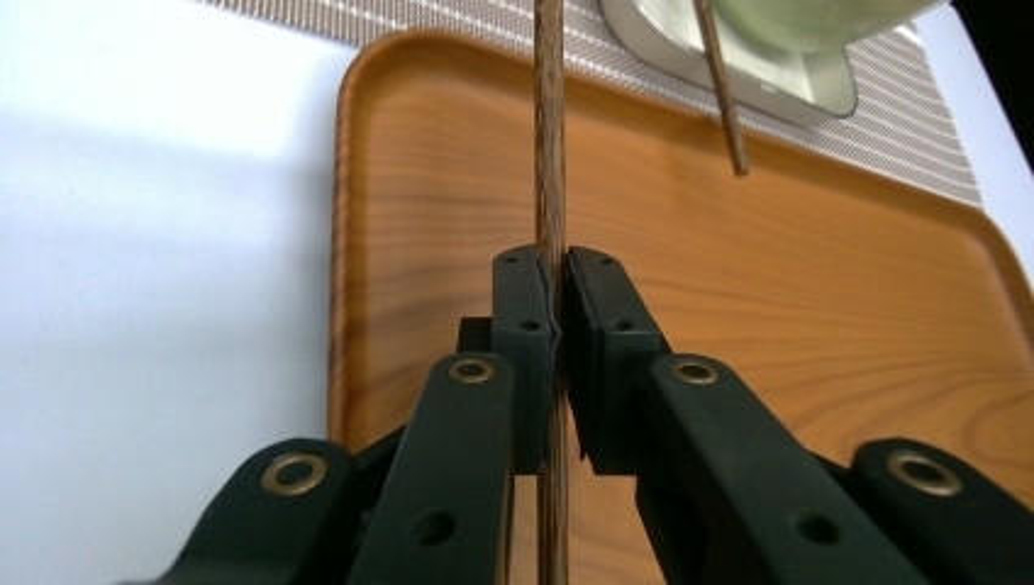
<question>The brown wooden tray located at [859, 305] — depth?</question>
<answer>~0.223 m</answer>
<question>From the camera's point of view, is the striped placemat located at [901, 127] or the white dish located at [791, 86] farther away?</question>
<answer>The striped placemat</answer>
